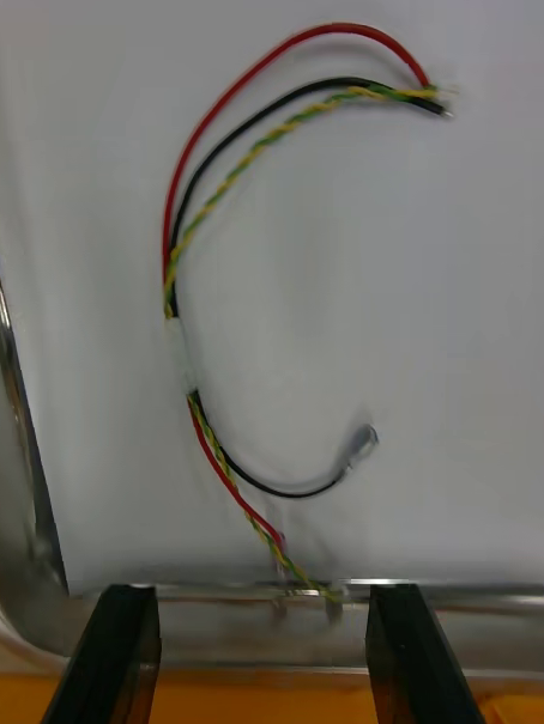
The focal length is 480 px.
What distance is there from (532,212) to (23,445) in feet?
0.564

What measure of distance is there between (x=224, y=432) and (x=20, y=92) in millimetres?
111

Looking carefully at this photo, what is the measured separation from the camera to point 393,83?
117mm

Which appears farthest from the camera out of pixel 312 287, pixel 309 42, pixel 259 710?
pixel 259 710

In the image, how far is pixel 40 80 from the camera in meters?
0.118

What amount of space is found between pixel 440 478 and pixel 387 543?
3.3 centimetres

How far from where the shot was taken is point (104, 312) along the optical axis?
0.142 metres

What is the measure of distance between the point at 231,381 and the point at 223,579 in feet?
0.280

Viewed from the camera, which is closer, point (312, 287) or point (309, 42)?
point (309, 42)

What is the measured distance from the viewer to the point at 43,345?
0.479 ft

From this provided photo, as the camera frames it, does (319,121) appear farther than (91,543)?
No

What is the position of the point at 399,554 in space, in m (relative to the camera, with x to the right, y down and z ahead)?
(0.048, 0.072, 0.176)

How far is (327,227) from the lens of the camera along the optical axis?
131mm

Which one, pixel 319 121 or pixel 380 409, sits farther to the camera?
pixel 380 409

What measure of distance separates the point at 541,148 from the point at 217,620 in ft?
0.602

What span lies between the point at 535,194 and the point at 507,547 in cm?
12.4

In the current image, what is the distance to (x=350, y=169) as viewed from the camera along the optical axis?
0.125 meters

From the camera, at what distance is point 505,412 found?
0.500ft

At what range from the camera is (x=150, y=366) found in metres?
0.148

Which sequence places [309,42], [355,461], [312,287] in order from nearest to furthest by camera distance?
1. [309,42]
2. [312,287]
3. [355,461]

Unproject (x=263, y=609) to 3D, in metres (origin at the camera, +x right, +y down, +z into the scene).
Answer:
(-0.003, 0.094, 0.177)

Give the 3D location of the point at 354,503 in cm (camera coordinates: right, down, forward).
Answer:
(2.9, 5.0, 16.7)

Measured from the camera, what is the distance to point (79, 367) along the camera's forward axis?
149 millimetres
